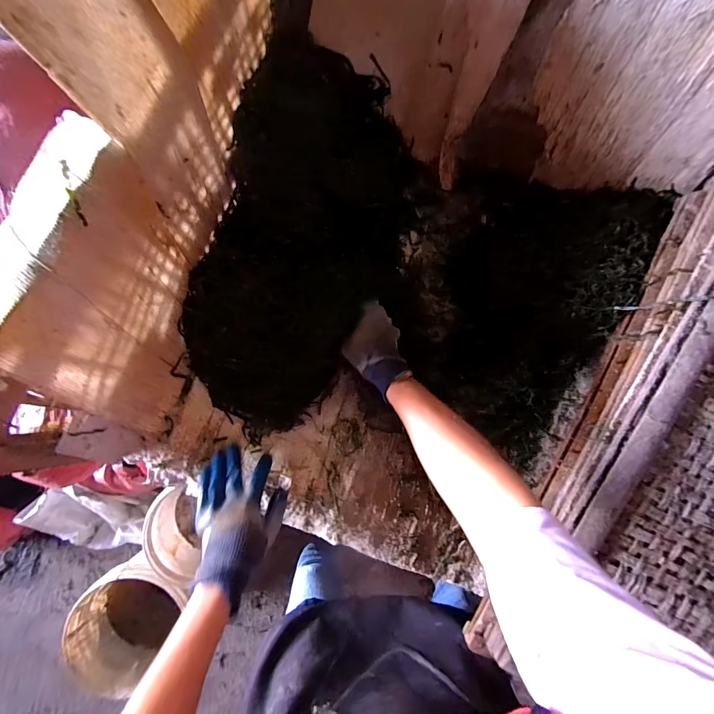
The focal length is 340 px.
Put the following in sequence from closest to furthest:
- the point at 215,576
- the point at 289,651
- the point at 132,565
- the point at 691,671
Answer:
the point at 691,671
the point at 215,576
the point at 289,651
the point at 132,565

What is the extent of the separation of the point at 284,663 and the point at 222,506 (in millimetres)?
324

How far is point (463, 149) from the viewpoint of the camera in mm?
605

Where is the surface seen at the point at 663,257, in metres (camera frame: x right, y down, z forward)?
(0.454, -0.147, 0.508)

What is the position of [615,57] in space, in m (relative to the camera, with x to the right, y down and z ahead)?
(0.348, -0.401, 0.464)

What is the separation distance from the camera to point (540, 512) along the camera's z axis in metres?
0.32

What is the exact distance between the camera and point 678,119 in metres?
0.49

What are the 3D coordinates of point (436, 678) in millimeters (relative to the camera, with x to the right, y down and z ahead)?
(120, 487, 511)

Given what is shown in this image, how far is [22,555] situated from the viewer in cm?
124.9

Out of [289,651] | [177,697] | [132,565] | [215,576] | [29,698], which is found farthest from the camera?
[29,698]

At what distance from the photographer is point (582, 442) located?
51.7 cm

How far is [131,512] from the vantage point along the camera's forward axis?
1.12 m

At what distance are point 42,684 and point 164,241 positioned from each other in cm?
174.8

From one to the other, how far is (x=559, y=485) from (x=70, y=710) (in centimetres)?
187.7

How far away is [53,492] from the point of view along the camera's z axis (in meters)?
1.04

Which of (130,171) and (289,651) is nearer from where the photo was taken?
(130,171)

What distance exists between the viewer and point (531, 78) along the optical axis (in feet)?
1.67

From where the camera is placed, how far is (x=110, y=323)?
1.378 feet

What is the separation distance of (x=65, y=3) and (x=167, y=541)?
0.97 meters

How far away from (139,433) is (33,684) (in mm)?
1494

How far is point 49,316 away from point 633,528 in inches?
29.02

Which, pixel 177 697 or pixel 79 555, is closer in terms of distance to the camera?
pixel 177 697

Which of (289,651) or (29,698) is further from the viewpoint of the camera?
(29,698)
